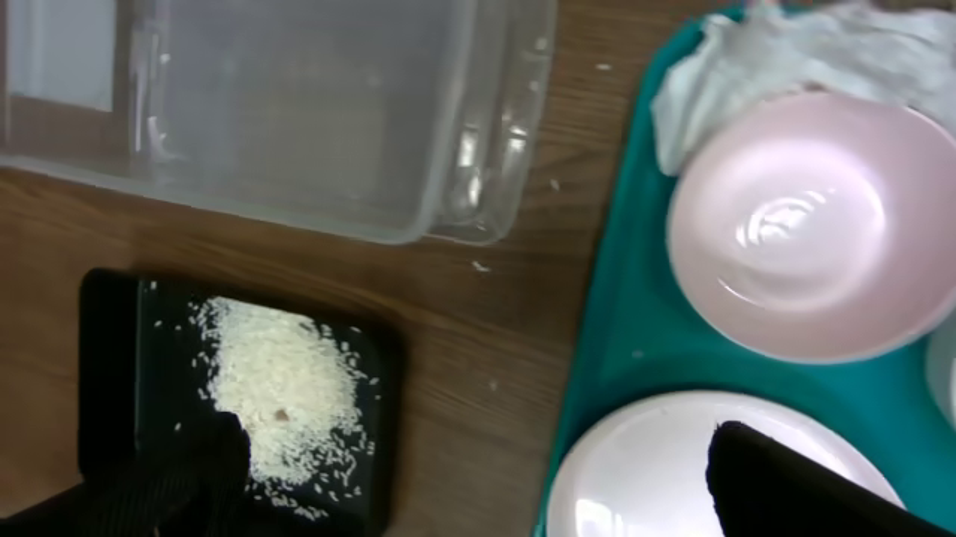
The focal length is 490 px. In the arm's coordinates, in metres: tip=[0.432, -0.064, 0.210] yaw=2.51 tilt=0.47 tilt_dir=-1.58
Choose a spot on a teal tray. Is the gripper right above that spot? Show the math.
Teal tray: at (652, 351)
Spot straight below the gripper: (576, 300)
Gap right in the image ~ 0.044 m
Gap up in the image ~ -0.027 m
Image right, in the arm's axes = (cos(yaw), sin(yaw)) = (cos(2.51), sin(2.51)) = (-0.807, 0.590)
Image up, in the arm's axes = (-sin(yaw), cos(yaw)) = (-0.590, -0.807)
Move = gap right * image right + gap up * image up = 0.044 * (-0.807, 0.590) + (-0.027) * (-0.590, -0.807) = (-0.020, 0.048) m
New position = tip + move = (0.432, -0.064) + (-0.020, 0.048) = (0.412, -0.016) m
Length of the move = sqrt((-0.020)**2 + 0.048**2) = 0.052 m
Lined up (within 0.02 m)? 0.052 >= 0.02, so no
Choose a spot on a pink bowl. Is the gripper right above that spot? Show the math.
Pink bowl: at (811, 225)
Spot straight below the gripper: (576, 300)
Gap right in the image ~ 0.120 m
Gap up in the image ~ 0.047 m
Image right, in the arm's axes = (cos(yaw), sin(yaw)) = (cos(2.51), sin(2.51)) = (-0.807, 0.590)
Image up, in the arm's axes = (-sin(yaw), cos(yaw)) = (-0.590, -0.807)
Move = gap right * image right + gap up * image up = 0.120 * (-0.807, 0.590) + 0.047 * (-0.590, -0.807) = (-0.125, 0.033) m
New position = tip + move = (0.432, -0.064) + (-0.125, 0.033) = (0.307, -0.031) m
Length of the move = sqrt((-0.125)**2 + 0.033**2) = 0.129 m
Lined up (within 0.02 m)? 0.129 >= 0.02, so no
